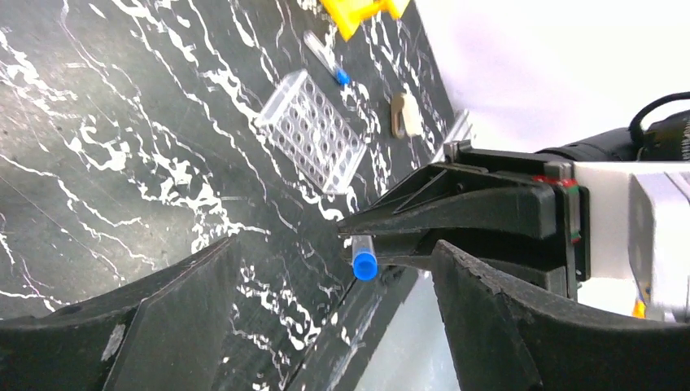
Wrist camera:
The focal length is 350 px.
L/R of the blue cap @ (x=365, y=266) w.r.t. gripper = right
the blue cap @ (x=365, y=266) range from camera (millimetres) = 185
